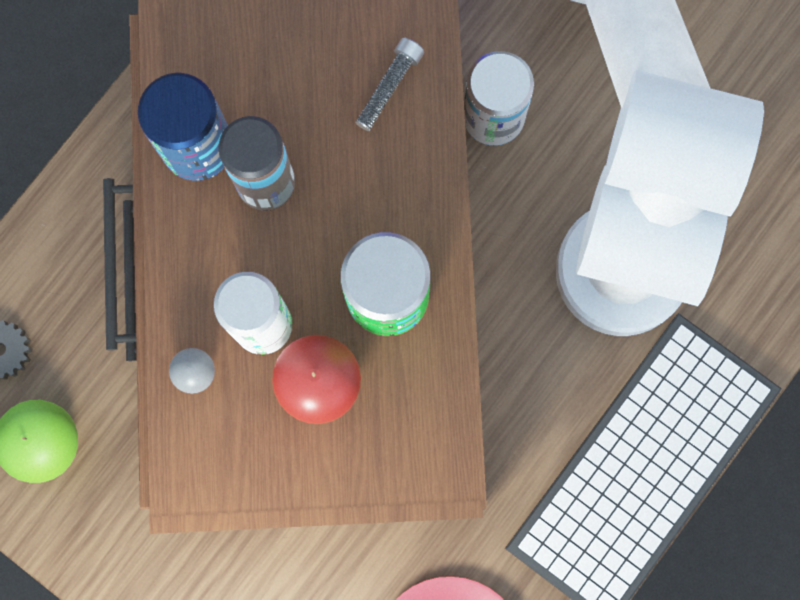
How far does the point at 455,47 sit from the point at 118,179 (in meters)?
0.414

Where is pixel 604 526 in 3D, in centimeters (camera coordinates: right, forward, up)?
(20.6, 146.0, -22.8)

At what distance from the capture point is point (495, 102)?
1.418m

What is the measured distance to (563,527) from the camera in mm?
1460

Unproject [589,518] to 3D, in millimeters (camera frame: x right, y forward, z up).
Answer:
(191, 1461, -220)

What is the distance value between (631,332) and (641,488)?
15.8 cm

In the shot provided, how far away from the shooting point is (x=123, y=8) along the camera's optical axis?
2.411 metres

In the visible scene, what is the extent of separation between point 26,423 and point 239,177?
397 mm

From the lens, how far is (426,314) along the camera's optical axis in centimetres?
130.3

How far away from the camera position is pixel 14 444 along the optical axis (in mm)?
1420

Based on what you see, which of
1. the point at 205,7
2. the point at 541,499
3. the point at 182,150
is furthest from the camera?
the point at 541,499

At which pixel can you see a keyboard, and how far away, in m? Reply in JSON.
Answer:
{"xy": [644, 466], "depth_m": 1.468}

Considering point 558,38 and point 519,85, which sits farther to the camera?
point 558,38

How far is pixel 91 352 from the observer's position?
1.508m

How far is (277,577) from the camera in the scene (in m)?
1.472

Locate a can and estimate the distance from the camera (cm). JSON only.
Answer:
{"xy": [257, 162], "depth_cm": 118.8}

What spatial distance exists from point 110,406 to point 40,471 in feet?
0.353

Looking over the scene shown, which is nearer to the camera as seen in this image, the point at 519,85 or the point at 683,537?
the point at 519,85

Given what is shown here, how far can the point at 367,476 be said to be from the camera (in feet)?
4.206
